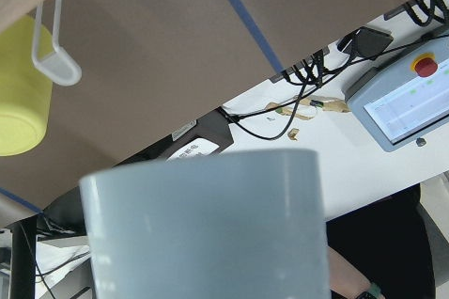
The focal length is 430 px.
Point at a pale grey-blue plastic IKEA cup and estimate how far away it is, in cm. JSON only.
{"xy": [209, 253], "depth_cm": 9.4}
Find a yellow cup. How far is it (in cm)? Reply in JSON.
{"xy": [1, 94], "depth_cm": 26.9}
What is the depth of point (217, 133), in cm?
64.8
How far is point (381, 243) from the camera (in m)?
1.058
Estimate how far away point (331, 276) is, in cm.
96.5
